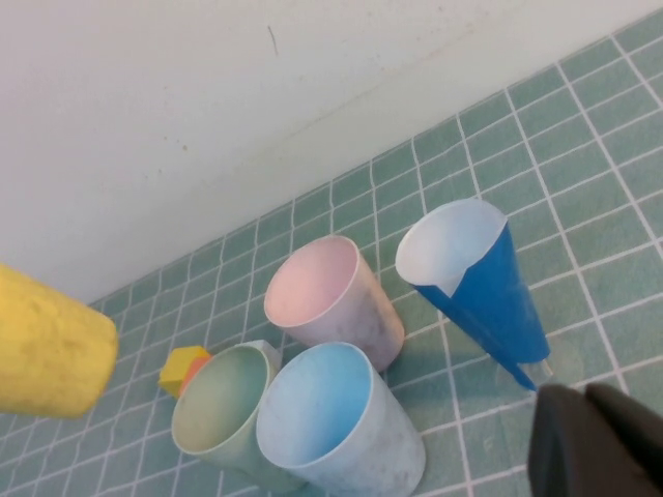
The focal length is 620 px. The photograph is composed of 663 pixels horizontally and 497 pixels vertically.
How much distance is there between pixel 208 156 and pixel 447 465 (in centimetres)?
39.8

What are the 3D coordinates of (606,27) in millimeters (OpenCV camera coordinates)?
(242, -198, 540)

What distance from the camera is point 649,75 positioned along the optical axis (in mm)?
483

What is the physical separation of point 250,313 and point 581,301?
282 millimetres

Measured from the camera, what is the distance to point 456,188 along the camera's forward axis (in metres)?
0.515

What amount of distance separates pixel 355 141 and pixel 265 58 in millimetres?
120

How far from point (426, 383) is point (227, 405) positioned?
5.30 inches

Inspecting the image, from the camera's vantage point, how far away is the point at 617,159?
446 millimetres

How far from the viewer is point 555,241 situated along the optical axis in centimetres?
42.7

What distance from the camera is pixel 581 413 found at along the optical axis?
9.8cm

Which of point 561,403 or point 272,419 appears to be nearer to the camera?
point 561,403

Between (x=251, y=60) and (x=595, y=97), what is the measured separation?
0.956ft

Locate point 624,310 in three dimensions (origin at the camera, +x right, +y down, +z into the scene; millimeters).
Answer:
(176, 31, 369)

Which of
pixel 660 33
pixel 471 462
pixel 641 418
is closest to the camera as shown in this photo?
pixel 641 418

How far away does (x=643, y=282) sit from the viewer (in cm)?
37.4

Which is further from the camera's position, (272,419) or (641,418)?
(272,419)

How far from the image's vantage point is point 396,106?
1.950 feet

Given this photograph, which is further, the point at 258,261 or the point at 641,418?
the point at 258,261

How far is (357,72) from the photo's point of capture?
57.2 cm

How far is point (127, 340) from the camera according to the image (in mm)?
638

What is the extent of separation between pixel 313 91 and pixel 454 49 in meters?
0.132

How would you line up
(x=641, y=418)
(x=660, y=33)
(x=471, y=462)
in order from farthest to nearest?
(x=660, y=33) → (x=471, y=462) → (x=641, y=418)

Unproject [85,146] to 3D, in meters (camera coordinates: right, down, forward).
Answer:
(-0.236, -0.111, 0.623)
